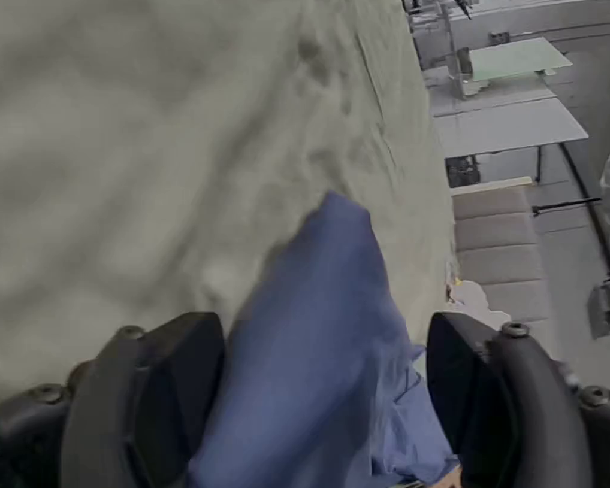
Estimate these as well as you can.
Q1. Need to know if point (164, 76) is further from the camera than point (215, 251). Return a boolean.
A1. false

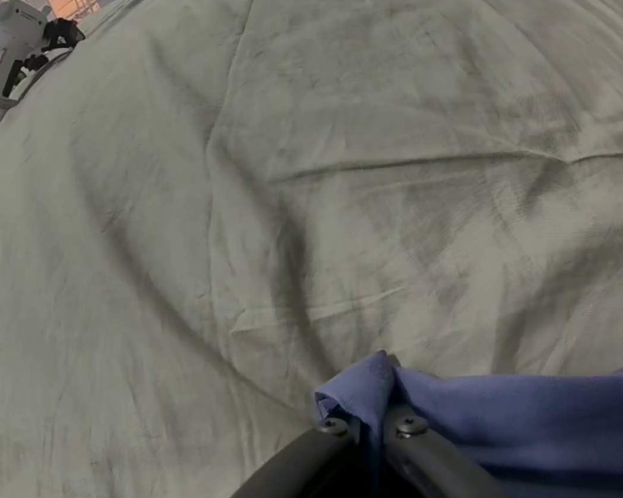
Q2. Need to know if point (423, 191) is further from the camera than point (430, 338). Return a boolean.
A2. true

